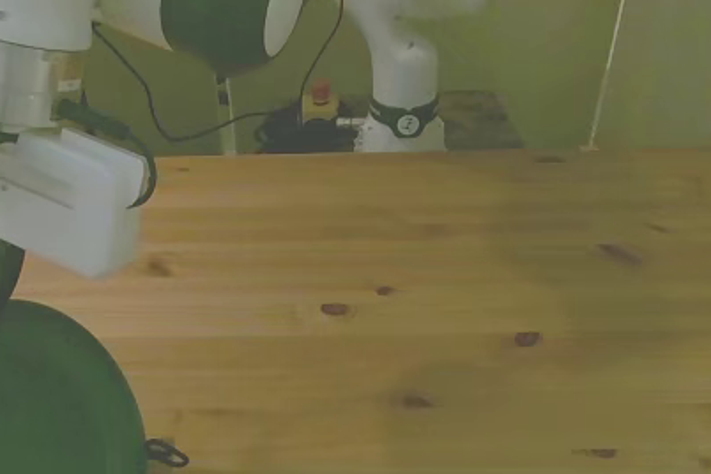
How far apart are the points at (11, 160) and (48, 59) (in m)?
0.069
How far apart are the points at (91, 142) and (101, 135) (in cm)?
0.8
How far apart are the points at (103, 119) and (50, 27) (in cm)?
5.7
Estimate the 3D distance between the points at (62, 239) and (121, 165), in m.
0.058
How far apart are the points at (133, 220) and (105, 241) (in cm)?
2.5
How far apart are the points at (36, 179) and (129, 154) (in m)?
0.060
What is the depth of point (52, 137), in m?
0.393
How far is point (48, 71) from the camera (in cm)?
38.1
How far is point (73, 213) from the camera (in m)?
0.399
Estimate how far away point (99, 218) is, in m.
0.394
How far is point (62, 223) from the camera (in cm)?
40.3
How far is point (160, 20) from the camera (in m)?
0.417
